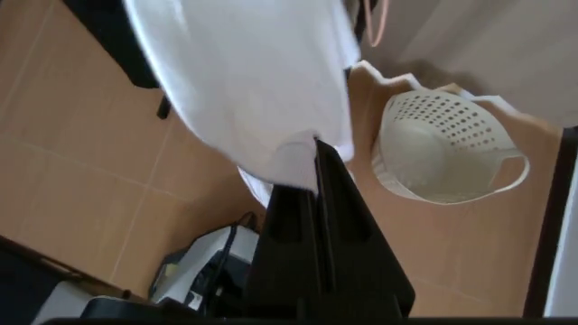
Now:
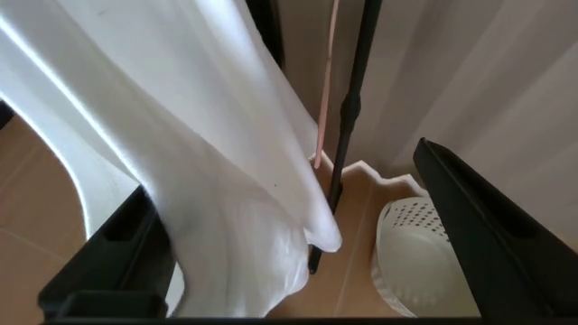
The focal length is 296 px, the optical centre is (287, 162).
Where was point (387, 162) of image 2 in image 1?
[393, 59]
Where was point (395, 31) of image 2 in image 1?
out of view
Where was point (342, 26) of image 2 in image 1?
out of view
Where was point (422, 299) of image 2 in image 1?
[415, 182]
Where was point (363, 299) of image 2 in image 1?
[363, 185]
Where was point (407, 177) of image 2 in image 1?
[408, 76]
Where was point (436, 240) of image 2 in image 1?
[432, 131]
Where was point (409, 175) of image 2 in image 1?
[410, 74]
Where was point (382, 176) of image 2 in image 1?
[384, 76]
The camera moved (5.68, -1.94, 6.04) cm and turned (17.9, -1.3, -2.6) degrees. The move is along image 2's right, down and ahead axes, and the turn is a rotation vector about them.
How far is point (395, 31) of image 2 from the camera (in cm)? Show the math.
Match in image 1: out of view, so can't triangulate
Estimated depth ~ 70.2 cm
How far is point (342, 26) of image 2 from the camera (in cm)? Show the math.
Match in image 1: out of view, so can't triangulate
Estimated depth ~ 73.5 cm
